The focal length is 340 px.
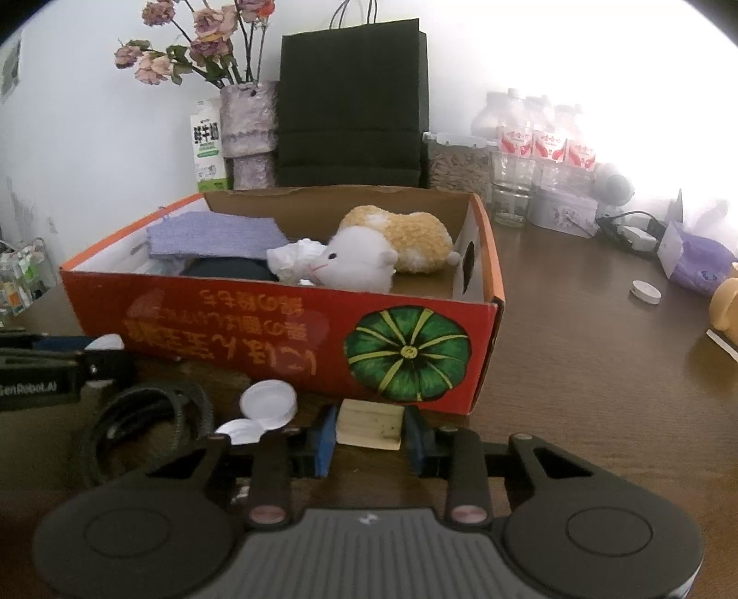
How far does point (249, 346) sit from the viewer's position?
182 mm

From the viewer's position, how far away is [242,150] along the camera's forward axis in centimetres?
55.0

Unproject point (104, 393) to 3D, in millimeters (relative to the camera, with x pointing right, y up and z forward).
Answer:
(-188, -43, 187)

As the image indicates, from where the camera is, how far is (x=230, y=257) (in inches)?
10.09

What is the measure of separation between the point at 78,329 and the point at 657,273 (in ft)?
2.393

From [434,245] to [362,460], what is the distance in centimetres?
19.7

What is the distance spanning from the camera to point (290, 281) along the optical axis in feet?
0.867

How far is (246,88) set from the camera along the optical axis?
0.475m

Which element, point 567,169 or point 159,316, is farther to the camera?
point 567,169

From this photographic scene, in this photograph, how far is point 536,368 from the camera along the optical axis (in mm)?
212

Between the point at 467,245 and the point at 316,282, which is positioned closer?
the point at 316,282

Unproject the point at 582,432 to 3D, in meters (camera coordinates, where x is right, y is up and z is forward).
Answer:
(0.123, -0.058, 0.165)

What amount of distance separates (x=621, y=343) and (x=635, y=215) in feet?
1.534

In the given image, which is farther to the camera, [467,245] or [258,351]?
[467,245]

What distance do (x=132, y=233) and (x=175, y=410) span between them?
0.755ft

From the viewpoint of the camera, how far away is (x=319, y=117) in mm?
497

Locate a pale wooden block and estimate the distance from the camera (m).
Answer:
(369,423), 0.140 m

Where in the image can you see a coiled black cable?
[148,415]

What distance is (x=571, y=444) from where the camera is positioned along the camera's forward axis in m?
0.160
